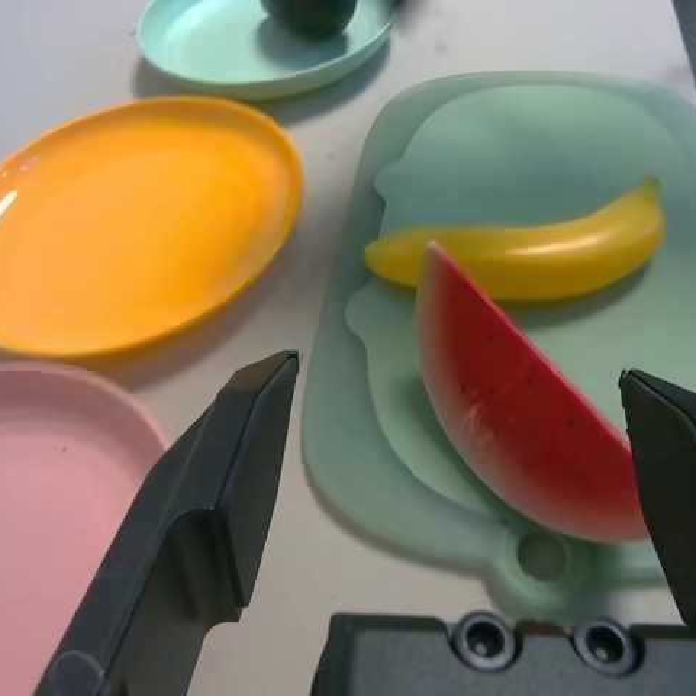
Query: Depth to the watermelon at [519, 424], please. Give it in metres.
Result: 0.170 m
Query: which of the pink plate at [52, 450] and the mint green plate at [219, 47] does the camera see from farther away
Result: the mint green plate
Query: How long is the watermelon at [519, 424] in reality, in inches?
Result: 3.7 in
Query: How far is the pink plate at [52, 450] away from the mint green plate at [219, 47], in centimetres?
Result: 31.9 cm
